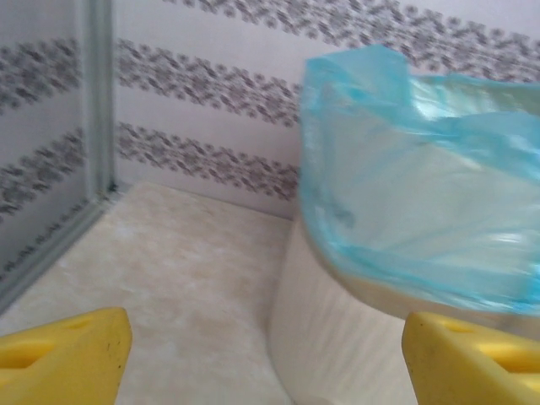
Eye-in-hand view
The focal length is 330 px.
Seen from the camera, the surface at (326, 205) lies at a depth of 230 mm.
The surface at (85, 242) is at a depth of 464 mm.
From the lens, the surface at (271, 205) is about 617 mm away.
Measured from the camera, the surface at (211, 129) sits behind the surface at (422, 35) by 103 mm.
Measured point to point, the surface at (89, 282) and the surface at (211, 129) are 295 mm apart.
